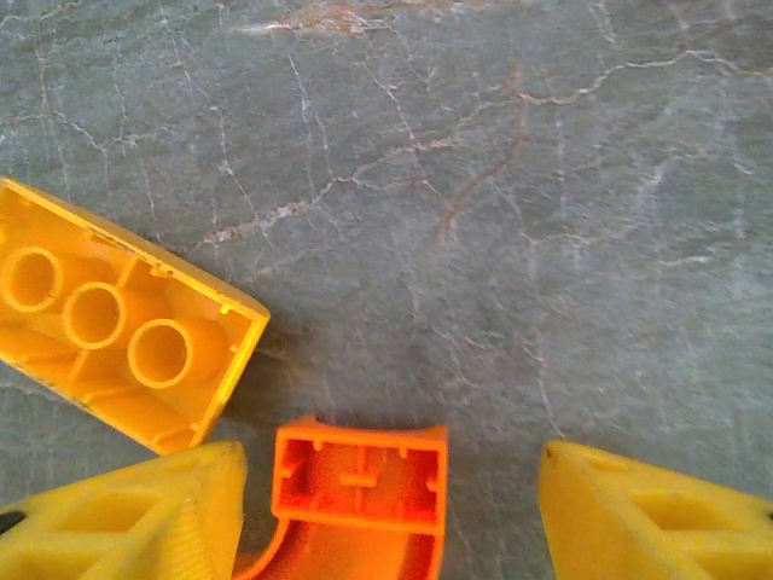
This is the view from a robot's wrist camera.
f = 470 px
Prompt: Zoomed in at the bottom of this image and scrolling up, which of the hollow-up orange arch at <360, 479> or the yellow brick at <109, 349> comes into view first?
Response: The hollow-up orange arch.

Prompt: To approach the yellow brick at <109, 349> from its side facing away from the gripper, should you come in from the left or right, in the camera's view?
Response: Left.

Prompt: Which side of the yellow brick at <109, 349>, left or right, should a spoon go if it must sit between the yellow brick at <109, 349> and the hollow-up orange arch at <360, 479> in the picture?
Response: Right.

